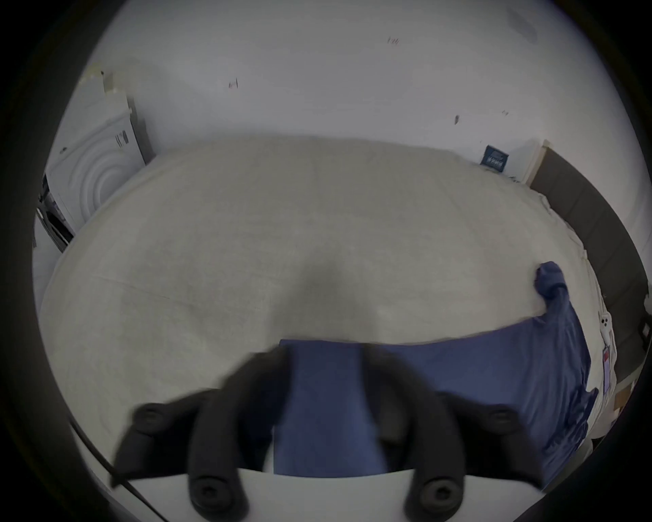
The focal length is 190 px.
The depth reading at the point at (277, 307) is 21 cm.
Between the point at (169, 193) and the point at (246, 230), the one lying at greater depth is the point at (169, 193).
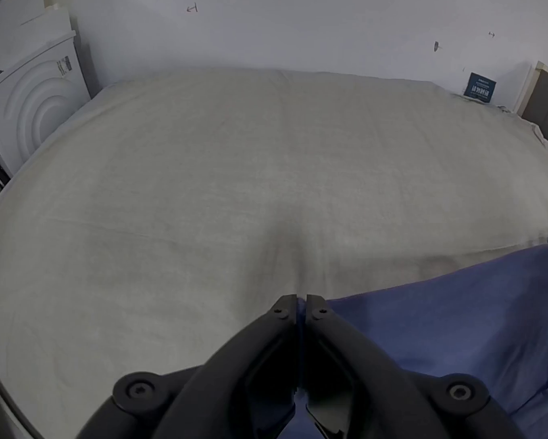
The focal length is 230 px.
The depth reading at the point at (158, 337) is 22 cm.
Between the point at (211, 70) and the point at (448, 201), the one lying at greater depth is the point at (211, 70).
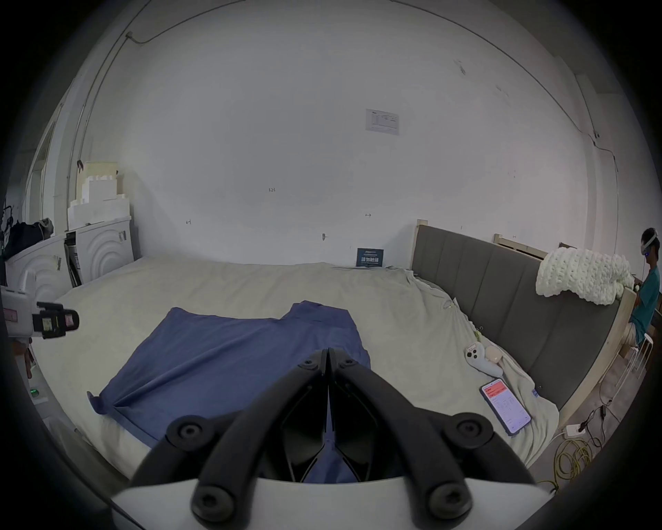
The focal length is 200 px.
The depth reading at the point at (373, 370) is 43 cm.
